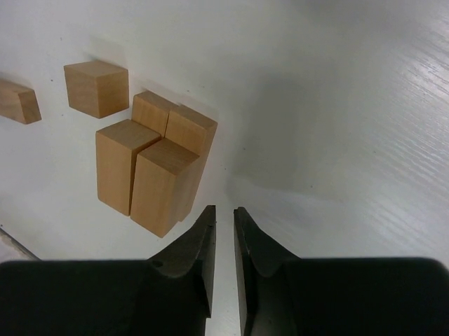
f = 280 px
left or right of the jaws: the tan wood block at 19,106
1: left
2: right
1
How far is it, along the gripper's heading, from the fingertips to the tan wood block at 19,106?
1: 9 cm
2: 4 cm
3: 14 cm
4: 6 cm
1
